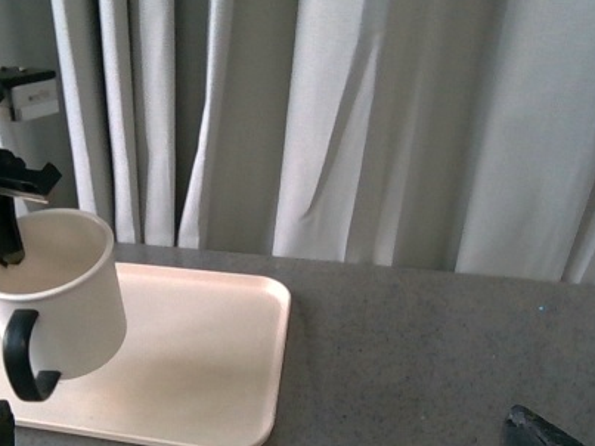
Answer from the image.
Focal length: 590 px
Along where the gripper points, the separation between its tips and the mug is 0.228 m.
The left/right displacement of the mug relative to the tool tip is 0.102 m to the left.
